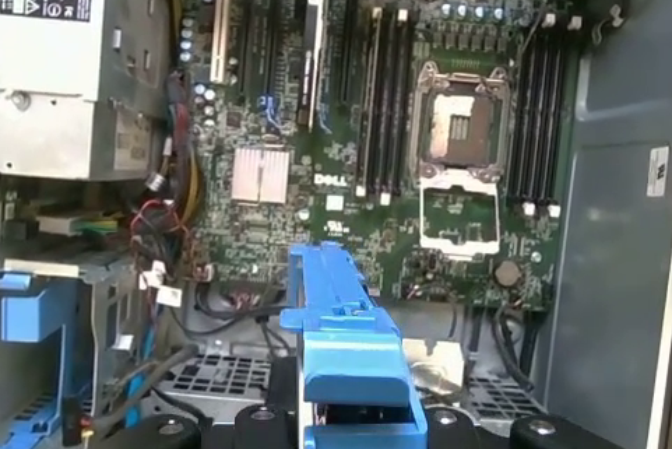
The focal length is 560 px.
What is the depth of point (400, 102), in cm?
44.6
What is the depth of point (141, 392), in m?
0.376
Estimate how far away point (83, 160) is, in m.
0.310
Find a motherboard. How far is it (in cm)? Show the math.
Position in the image: (384, 80)
Endpoints: (192, 88), (570, 118)
Apparent size = √((570 - 192)² + (118 - 88)²) = 379 px
True size ≈ 30.8 cm
Distance = focal length × true size / apparent size = 560 × 30.8 / 379 = 45.5 cm
